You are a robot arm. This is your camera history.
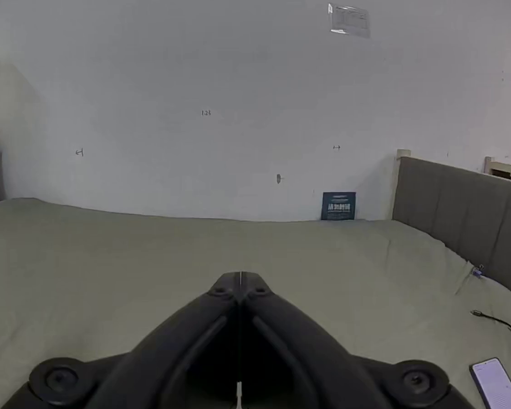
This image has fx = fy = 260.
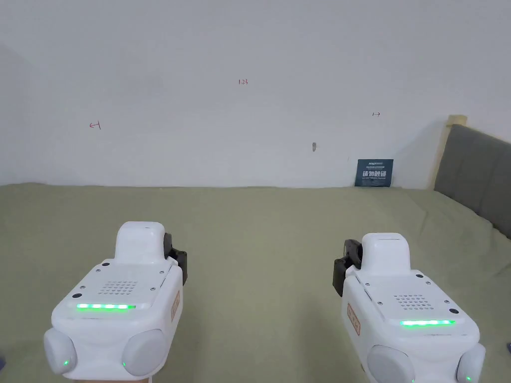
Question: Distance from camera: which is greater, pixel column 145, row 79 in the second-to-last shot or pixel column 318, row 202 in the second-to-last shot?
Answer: Between pixel column 145, row 79 in the second-to-last shot and pixel column 318, row 202 in the second-to-last shot, the one lying at greater depth is pixel column 318, row 202 in the second-to-last shot.

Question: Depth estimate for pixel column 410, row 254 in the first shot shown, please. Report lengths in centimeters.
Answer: In camera coordinates, pixel column 410, row 254 in the first shot shown has a depth of 77.5 centimetres.

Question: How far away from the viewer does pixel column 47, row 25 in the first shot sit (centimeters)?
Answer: The z-distance from the camera to pixel column 47, row 25 in the first shot is 84.1 centimetres.

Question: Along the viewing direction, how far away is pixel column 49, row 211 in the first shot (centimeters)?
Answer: The image puts pixel column 49, row 211 in the first shot at a depth of 97.1 centimetres.

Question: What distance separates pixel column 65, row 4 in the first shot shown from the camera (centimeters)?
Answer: The range from the camera to pixel column 65, row 4 in the first shot shown is 82.1 centimetres.

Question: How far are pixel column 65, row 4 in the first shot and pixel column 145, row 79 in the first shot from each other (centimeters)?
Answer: A straight line from pixel column 65, row 4 in the first shot to pixel column 145, row 79 in the first shot would be 70.8 centimetres long.

